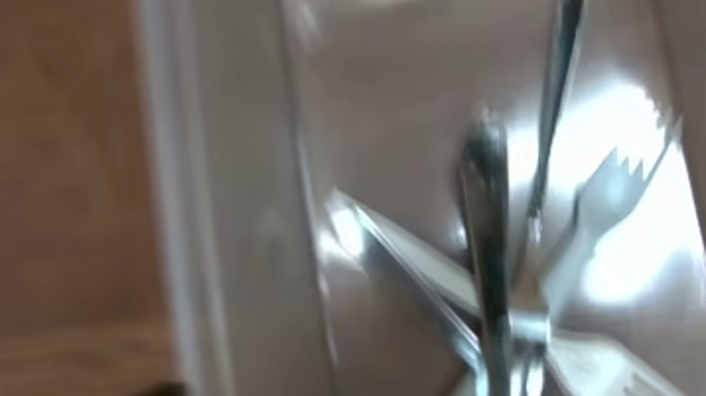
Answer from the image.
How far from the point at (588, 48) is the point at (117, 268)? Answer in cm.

roughly 22.6 centimeters

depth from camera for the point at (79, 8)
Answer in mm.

roughly 318 millimeters

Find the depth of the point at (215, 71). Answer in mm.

roughly 219 millimeters

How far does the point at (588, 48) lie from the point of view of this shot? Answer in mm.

roughly 261 millimeters

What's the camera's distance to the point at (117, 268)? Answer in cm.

roughly 30.2 centimeters

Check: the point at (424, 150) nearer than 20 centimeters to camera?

nope

